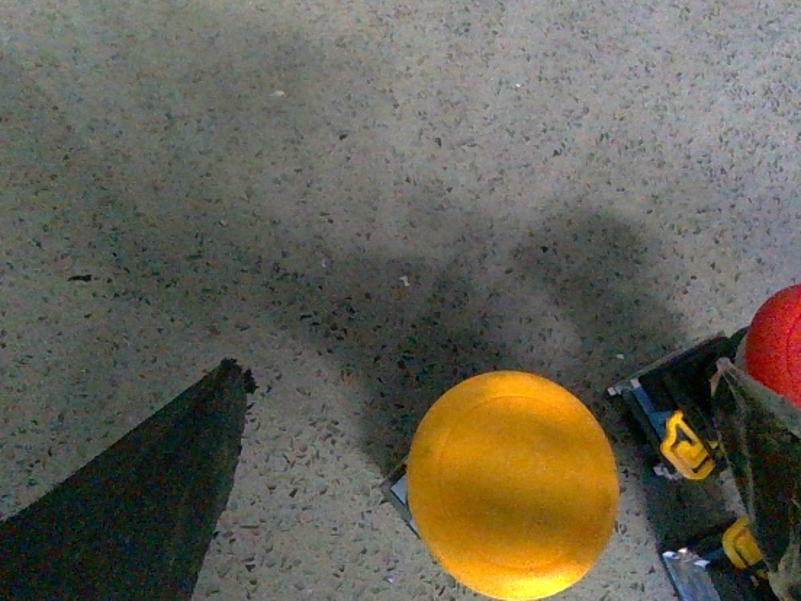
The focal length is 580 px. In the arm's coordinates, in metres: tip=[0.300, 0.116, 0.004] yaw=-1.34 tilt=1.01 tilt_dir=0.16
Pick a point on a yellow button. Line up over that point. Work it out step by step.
Yellow button: pixel (511, 482)
Spot straight below the gripper: (469, 389)
Offset right in the picture ~ 0.007 m
Offset up in the picture ~ -0.016 m
Picture right, in the arm's axes = (cos(yaw), sin(yaw)) = (cos(-1.34), sin(-1.34)) = (0.229, -0.973)
Picture up, in the arm's axes = (-sin(yaw), cos(yaw)) = (0.973, 0.229)
Move = offset right * picture right + offset up * picture up = 0.007 * (0.229, -0.973) + (-0.016) * (0.973, 0.229) = (-0.014, -0.010) m
New position = tip + move = (0.300, 0.116) + (-0.014, -0.010) = (0.286, 0.106) m
Length of the move = sqrt((-0.014)**2 + (-0.010)**2) = 0.017 m
Lined up to begin with (within 0.02 m)? 0.017 < 0.02, so yes
